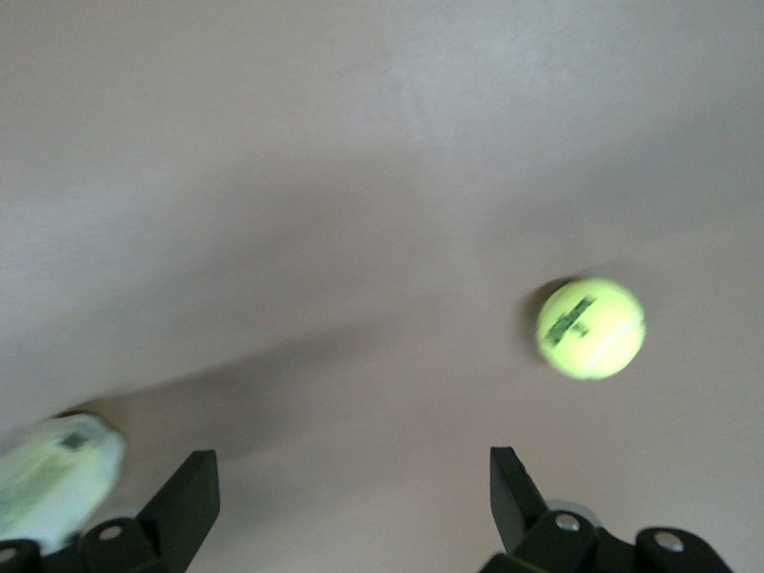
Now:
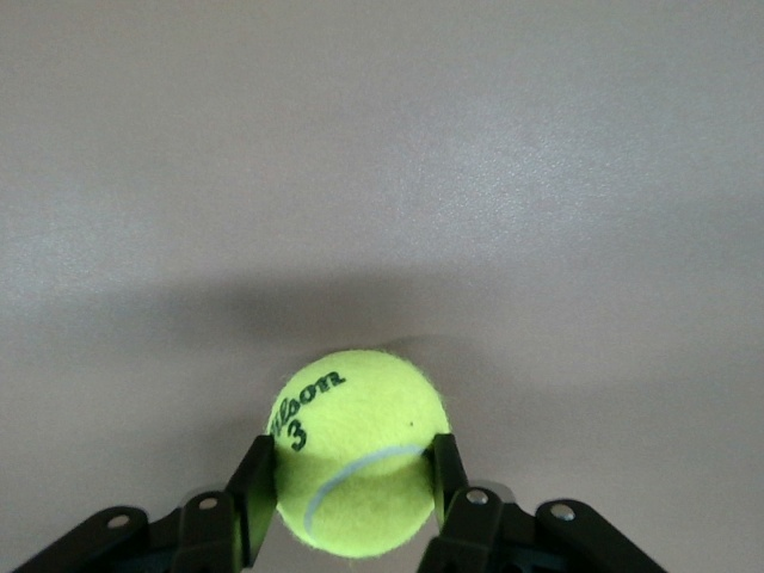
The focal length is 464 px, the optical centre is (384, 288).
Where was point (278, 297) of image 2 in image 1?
[521, 258]
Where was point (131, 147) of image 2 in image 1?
[425, 194]
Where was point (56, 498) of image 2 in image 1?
[411, 392]
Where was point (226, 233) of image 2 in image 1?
[487, 229]
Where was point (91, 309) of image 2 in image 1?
[415, 289]
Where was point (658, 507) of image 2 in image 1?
[735, 319]
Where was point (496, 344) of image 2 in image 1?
[642, 255]
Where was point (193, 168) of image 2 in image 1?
[463, 198]
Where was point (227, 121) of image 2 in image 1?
[479, 166]
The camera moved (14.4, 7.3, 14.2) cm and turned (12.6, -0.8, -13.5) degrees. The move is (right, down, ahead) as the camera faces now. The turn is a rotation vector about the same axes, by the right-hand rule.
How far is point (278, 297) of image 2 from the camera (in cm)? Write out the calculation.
In image 1: (521, 258)
Lens distortion: small
Corrected for the turn = (521, 258) rotated by (-12.6, 0.8, 13.5) degrees = (522, 394)
Disparity in x = 522 − 278 = 244 px
Pixels from centre = 522 − 384 = 138 px
Depth = (focal length × move right − pixels from centre × move ahead) ÷ disparity = (464 × 14.4 − 138 × 14.2) ÷ 244 = (6681.6 − 1959.6) ÷ 244 = 4722 ÷ 244 = 19.4 cm
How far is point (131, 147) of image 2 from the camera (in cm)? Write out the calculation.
In image 1: (425, 194)
Lens distortion: small
Corrected for the turn = (425, 194) rotated by (-12.6, 0.8, 13.5) degrees = (439, 309)
Disparity in x = 439 − 131 = 308 px
Pixels from centre = 439 − 384 = 55 px
Depth = (focal length × move right − pixels from centre × move ahead) ÷ disparity = (464 × 14.4 − 55 × 14.2) ÷ 308 = (6681.6 − 781) ÷ 308 = 5900.6 ÷ 308 = 19.2 cm
